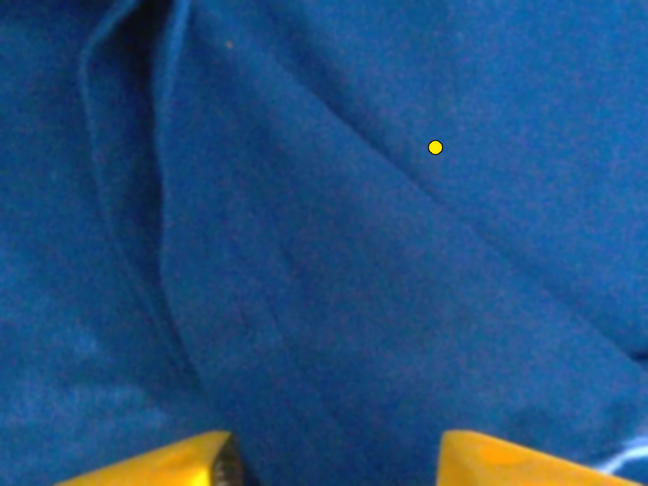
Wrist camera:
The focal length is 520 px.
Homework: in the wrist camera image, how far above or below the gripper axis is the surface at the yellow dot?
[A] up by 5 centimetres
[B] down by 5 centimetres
A
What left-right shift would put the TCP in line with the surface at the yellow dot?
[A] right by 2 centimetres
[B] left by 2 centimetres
A
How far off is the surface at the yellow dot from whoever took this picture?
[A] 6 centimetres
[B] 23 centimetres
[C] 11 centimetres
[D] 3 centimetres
C
